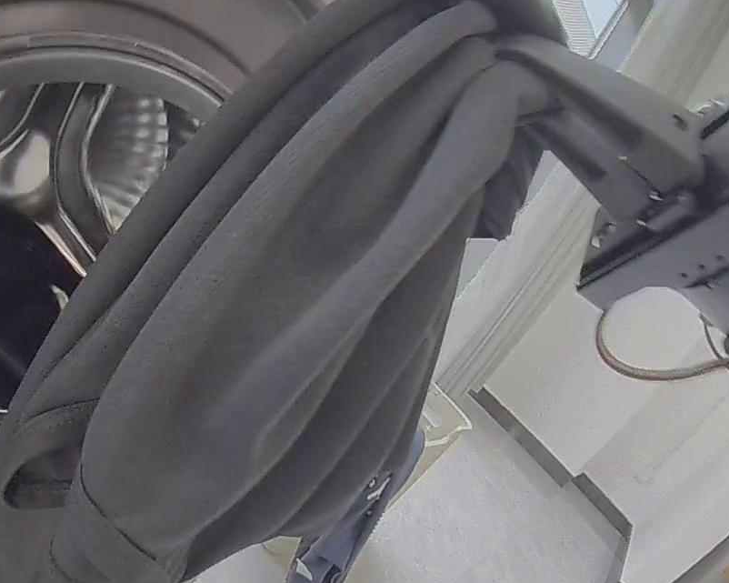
From where the picture was taken, the spot at (20, 43) is about 0.17 m away.
The picture puts the spot at (542, 524) at a depth of 1.72 m.
Of the two, the spot at (633, 577) and the spot at (474, 372), the farther is the spot at (474, 372).
The 3D distance between the spot at (542, 524) and the spot at (426, 522) comes to 0.81 m.
The spot at (129, 148) sits 0.50 m from the camera.
